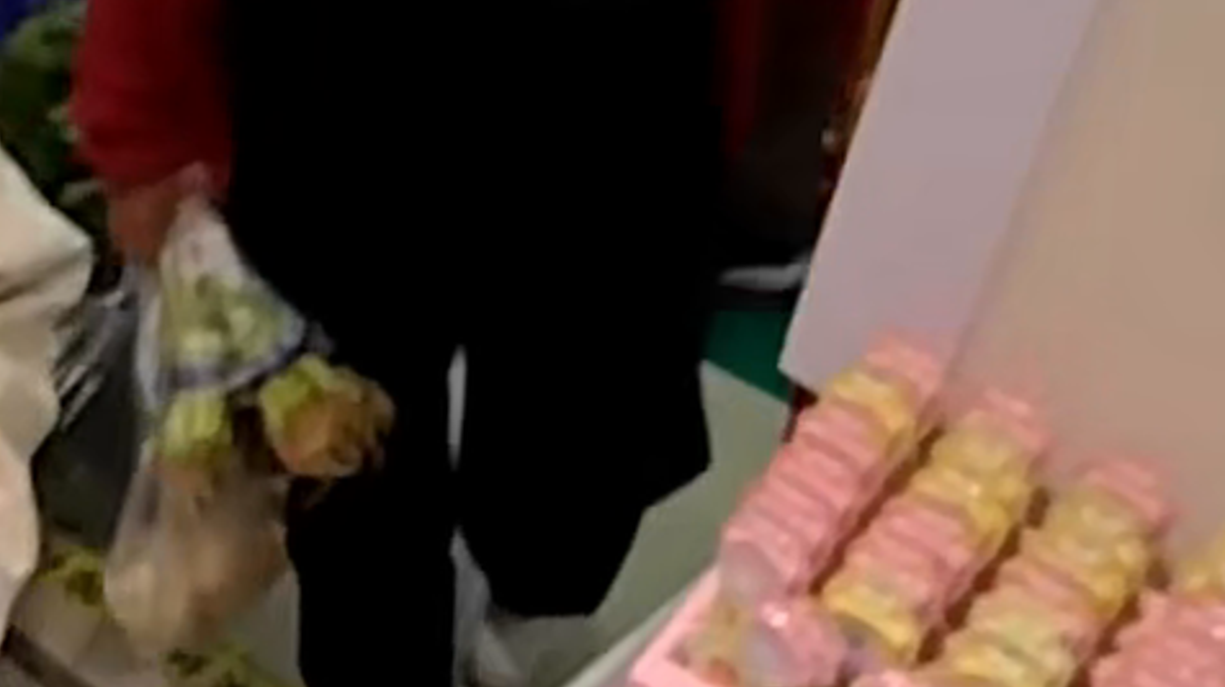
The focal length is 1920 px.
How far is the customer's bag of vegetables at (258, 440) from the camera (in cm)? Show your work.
Edges: (327, 339), (106, 603)
True size ≈ 27.2 cm
Size in the image = √((327 - 106)² + (603 - 339)²) = 344 px
Depth = focal length · true size / size in the image = 1920 · 27.2 / 344 = 151.8 cm
